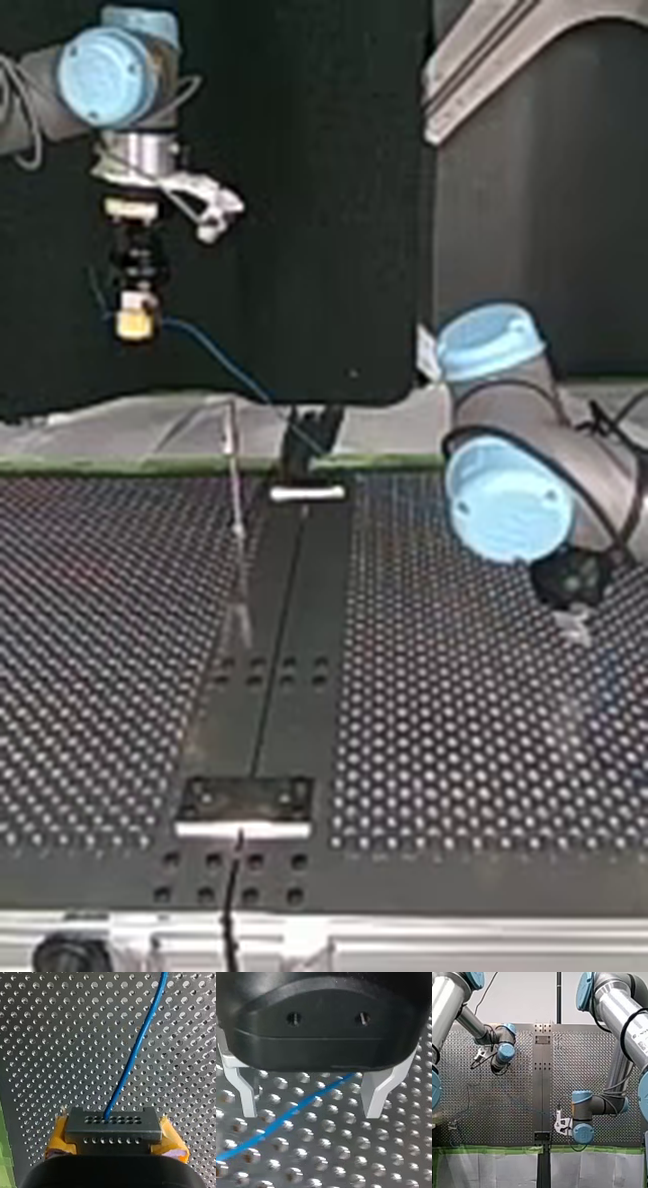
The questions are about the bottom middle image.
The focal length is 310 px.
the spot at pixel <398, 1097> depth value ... 10.2in
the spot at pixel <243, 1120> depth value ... 7.1in
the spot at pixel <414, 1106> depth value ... 10.4in
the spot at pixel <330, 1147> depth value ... 7.9in
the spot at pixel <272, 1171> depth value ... 6.8in
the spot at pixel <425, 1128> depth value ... 10.1in
